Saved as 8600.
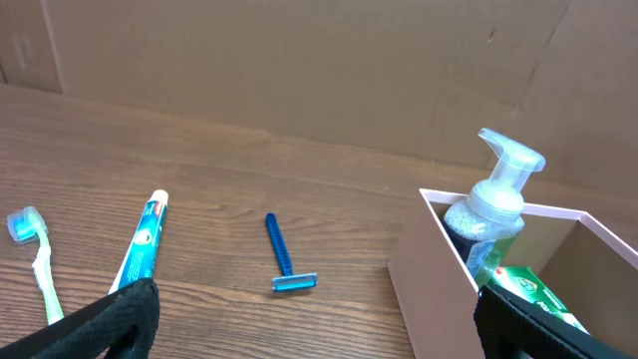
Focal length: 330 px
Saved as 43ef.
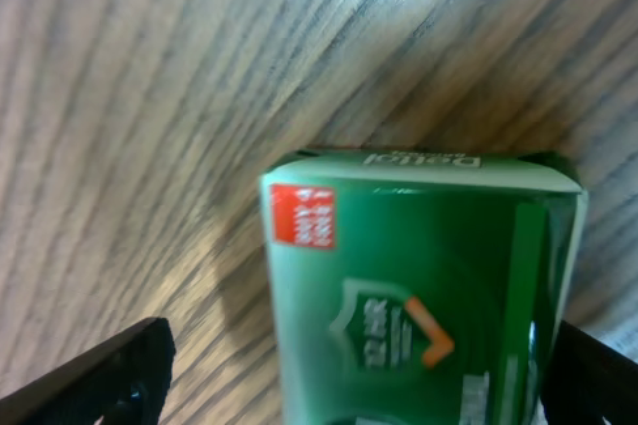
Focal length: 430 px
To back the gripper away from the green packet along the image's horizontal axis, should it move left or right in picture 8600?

left

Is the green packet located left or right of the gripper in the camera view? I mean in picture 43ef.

right

